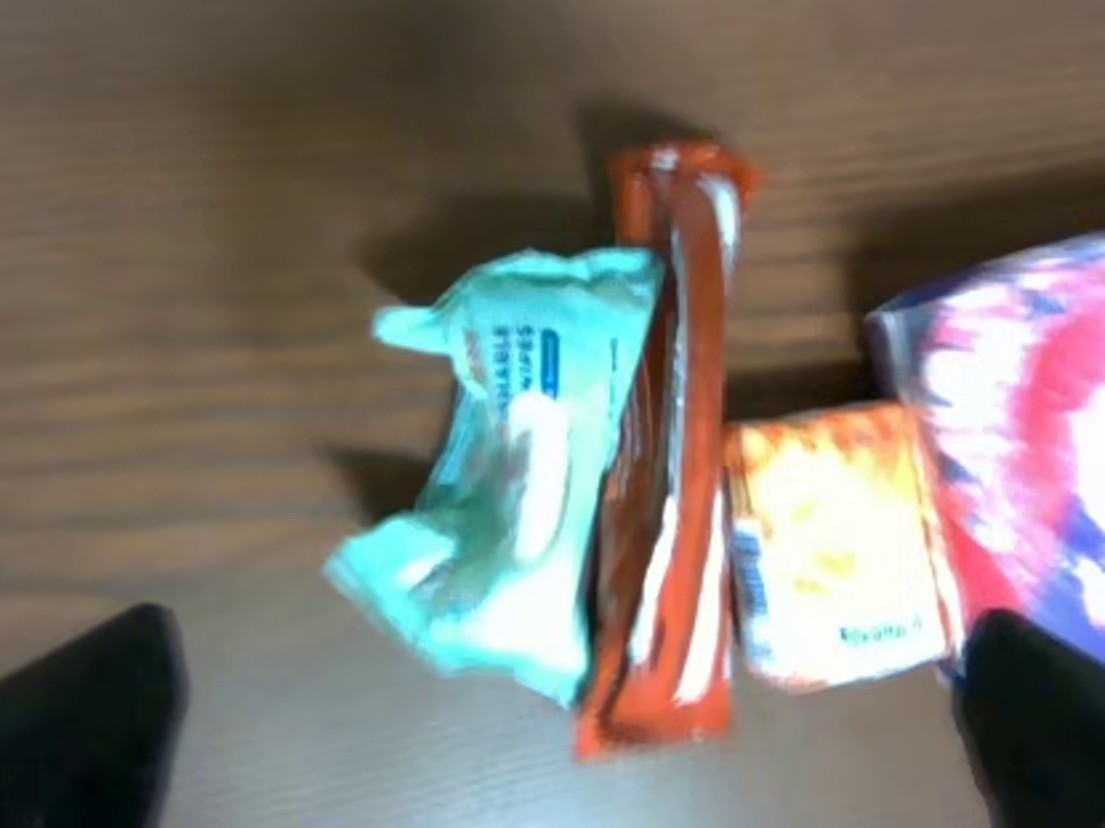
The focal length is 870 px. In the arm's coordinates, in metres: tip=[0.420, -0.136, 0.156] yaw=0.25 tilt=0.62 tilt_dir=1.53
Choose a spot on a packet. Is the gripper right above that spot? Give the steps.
Packet: at (464, 571)
Going straight down, the gripper lands at: (455, 548)
Gap right in the image: about 0.002 m
Gap up in the image: about -0.006 m
Image right, in the arm's axes = (cos(yaw), sin(yaw)) = (cos(0.25), sin(0.25)) = (0.969, 0.247)
Image up, in the arm's axes = (-sin(yaw), cos(yaw)) = (-0.247, 0.969)
Move = gap right * image right + gap up * image up = 0.002 * (0.969, 0.247) + (-0.006) * (-0.247, 0.969) = (0.003, -0.005) m
New position = tip + move = (0.420, -0.136) + (0.003, -0.005) = (0.423, -0.141) m
Length of the move = sqrt(0.003^2 + (-0.005)^2) = 0.006 m
Lined up (within 0.02 m)? 0.006 < 0.02, so yes
